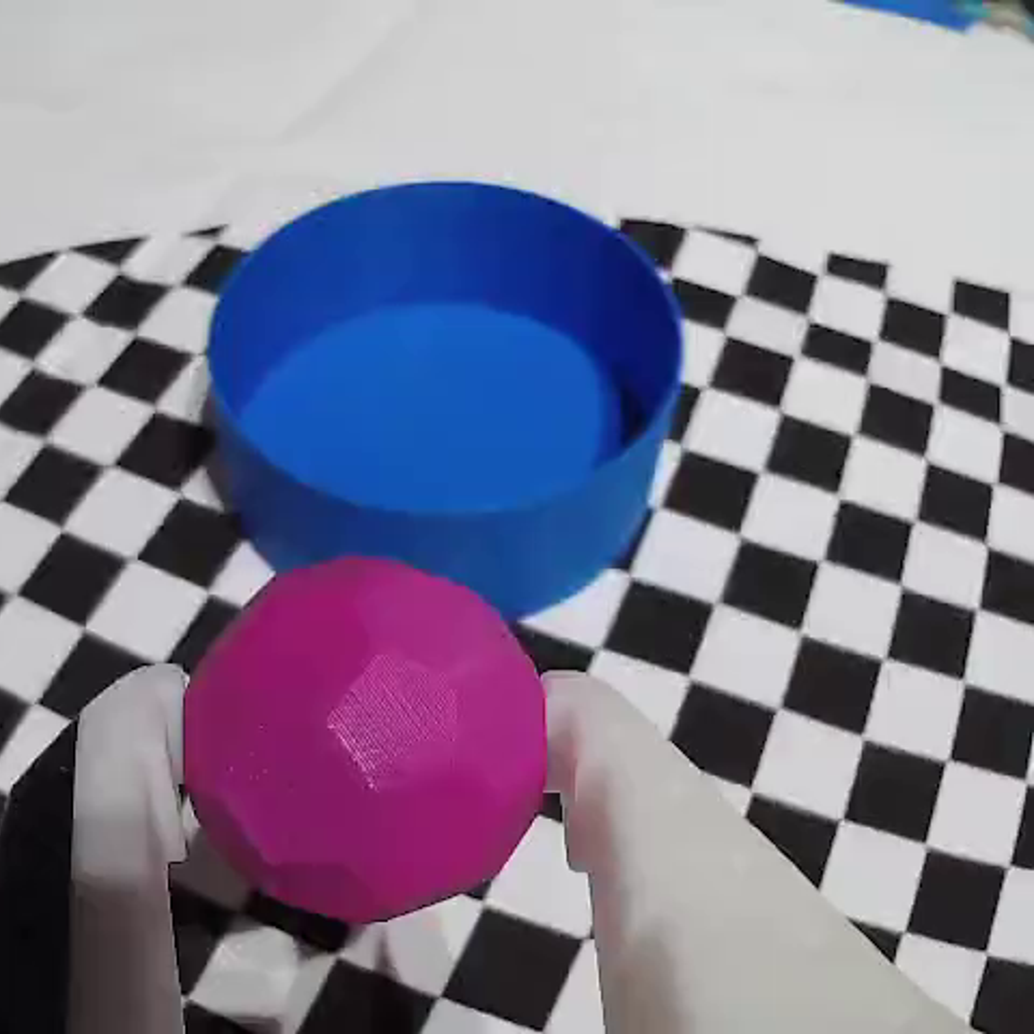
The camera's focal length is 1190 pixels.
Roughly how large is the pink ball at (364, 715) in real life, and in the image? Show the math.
Real size ≈ 3.9 cm
Edges: (364, 559), (364, 920)
Size in pixels = 920 - 559 = 361 px
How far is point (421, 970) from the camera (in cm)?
19.8
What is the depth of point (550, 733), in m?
0.120
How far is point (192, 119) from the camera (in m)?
0.364
